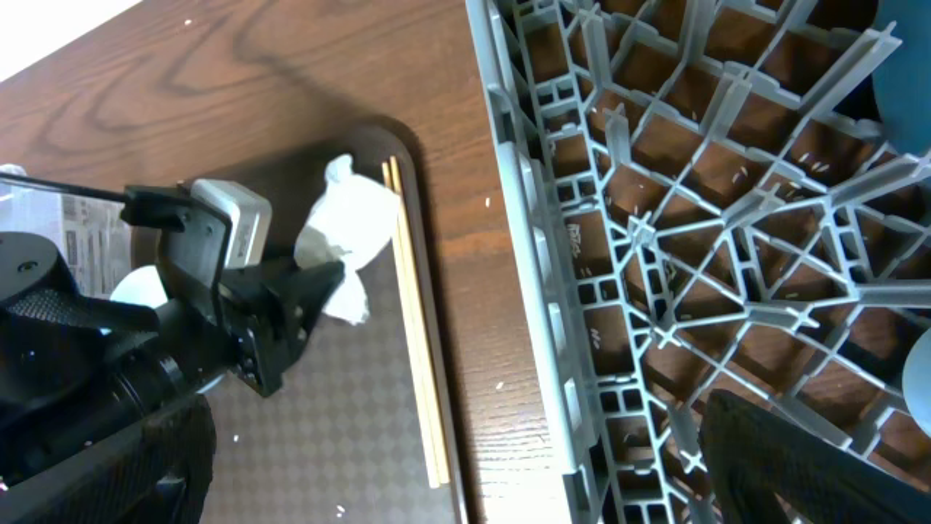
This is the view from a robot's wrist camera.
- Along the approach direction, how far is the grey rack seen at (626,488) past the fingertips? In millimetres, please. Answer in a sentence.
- The approach-axis offset between the TCP and the grey rack seen at (626,488) is 130 millimetres.
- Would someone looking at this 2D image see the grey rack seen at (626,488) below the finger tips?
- Yes.
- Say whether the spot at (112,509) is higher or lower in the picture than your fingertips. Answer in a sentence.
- In the picture, the spot at (112,509) appears lower than the fingertips.
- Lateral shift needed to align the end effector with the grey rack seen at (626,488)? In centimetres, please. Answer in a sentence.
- To be in line with the grey rack seen at (626,488), the fingertips should slide 9.9 centimetres right.
